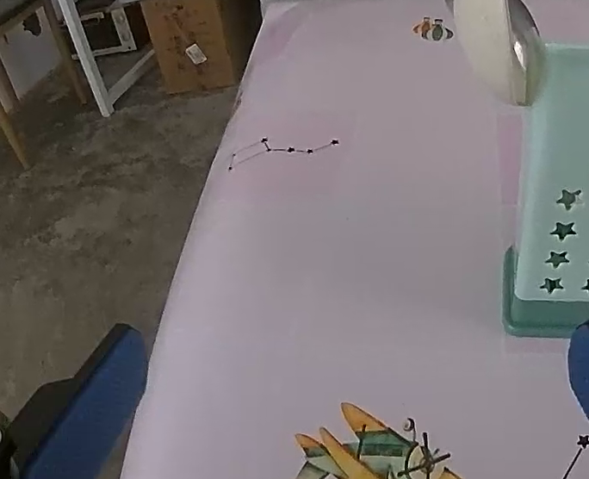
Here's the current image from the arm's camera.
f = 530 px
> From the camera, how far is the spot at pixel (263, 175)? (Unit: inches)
13.6 inches
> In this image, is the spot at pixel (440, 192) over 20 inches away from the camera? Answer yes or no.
No
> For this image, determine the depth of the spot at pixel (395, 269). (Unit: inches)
10.5 inches
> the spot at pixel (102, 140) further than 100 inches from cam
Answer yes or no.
No
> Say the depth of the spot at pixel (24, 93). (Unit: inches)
69.1 inches
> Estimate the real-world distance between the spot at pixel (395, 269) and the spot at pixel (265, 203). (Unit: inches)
3.8 inches
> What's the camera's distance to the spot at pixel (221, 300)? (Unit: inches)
10.9 inches
